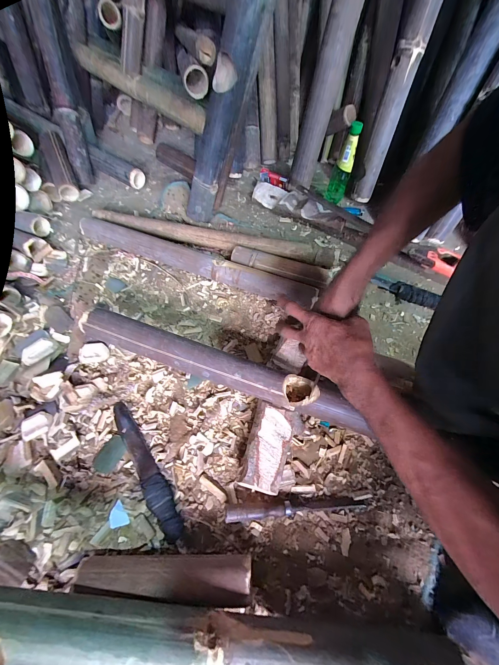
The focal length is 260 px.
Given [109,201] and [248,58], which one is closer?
[248,58]

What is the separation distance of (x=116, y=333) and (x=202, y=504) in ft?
1.115

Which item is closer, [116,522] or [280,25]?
[116,522]

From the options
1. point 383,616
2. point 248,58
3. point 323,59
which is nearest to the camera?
point 383,616

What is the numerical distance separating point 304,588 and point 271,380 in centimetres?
31.8

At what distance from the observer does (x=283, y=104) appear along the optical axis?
0.904 metres

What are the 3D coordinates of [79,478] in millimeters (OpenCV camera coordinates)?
(-299, 257, 456)

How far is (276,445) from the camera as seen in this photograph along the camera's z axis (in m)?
0.450

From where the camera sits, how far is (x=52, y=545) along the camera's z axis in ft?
1.364

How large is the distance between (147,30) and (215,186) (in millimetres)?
429

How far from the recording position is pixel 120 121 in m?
1.008

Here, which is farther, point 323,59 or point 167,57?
point 167,57

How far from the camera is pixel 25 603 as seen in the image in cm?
30.4

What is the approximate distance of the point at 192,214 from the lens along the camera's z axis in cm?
75.3

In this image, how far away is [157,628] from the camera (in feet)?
1.003

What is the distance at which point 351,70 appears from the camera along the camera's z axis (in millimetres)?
830

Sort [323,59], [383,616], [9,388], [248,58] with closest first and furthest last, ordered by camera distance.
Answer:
[383,616]
[9,388]
[248,58]
[323,59]

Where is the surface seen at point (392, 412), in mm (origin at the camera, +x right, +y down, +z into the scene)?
(154, 86, 280)

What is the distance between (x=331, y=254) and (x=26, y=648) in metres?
0.797

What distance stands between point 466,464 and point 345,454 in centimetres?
27.4

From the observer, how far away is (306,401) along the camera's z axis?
45.0cm

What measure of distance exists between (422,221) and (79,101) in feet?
3.466

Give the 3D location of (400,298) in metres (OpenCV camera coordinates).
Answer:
(0.384, -0.086, 0.659)
